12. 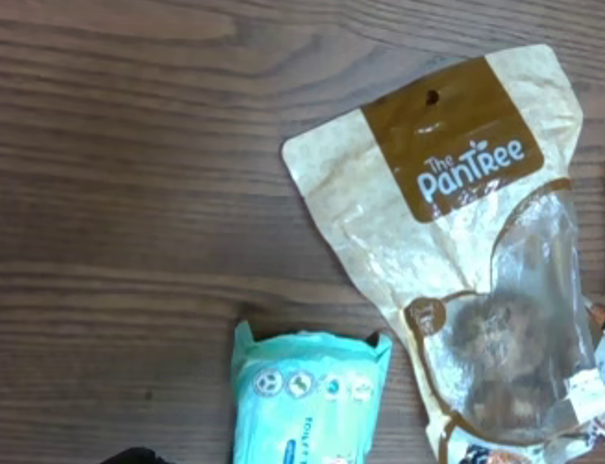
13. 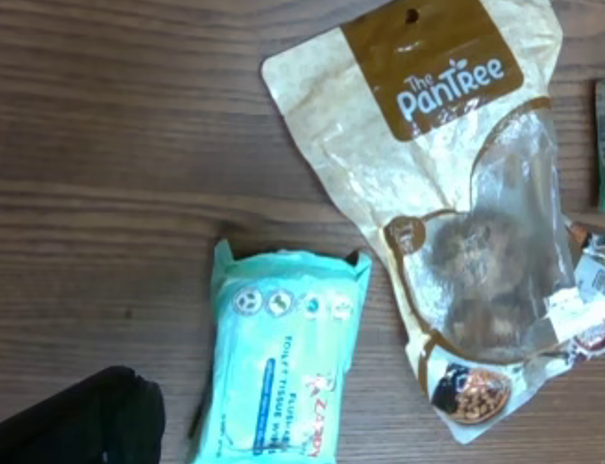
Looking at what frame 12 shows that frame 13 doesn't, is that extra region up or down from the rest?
Up.
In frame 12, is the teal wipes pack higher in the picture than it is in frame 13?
No.
